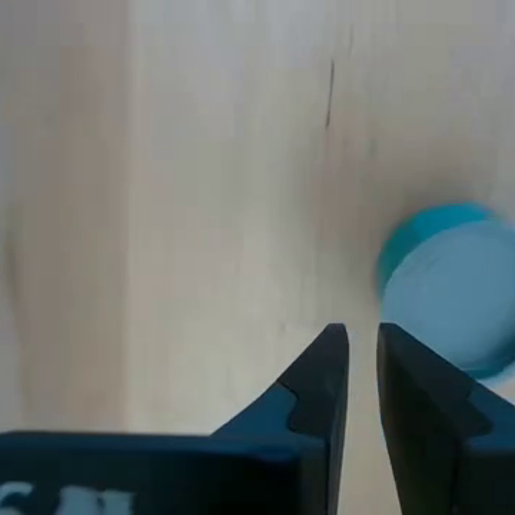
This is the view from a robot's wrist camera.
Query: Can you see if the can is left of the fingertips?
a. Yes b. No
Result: b
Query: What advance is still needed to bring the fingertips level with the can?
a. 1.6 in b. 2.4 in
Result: b
